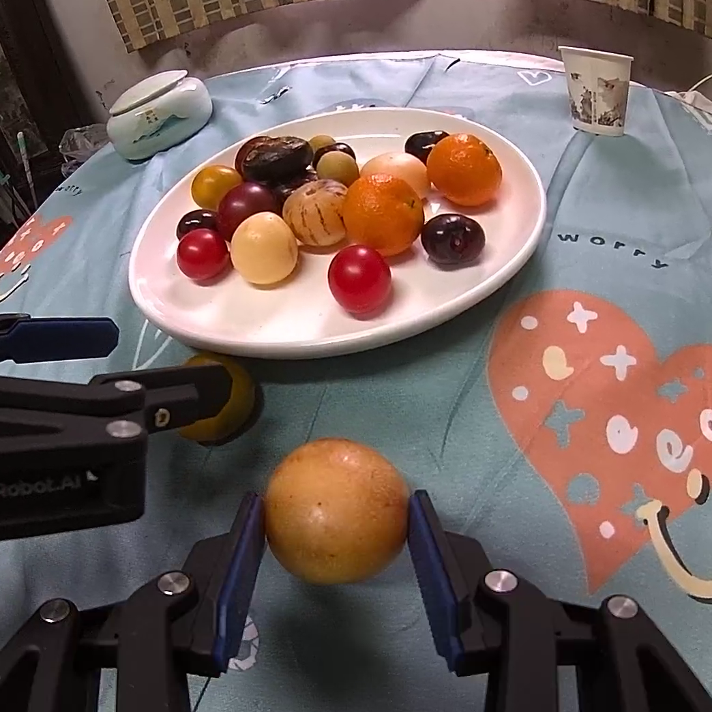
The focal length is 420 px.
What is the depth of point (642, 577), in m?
0.120
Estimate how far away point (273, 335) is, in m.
0.205
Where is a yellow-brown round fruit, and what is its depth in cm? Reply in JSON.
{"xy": [335, 498], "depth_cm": 11.1}
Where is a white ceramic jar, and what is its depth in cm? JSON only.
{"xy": [168, 106], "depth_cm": 36.6}
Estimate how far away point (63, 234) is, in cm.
35.3
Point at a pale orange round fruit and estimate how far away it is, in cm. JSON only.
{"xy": [384, 208], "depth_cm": 19.2}
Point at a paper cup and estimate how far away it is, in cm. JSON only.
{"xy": [603, 116], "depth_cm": 25.3}
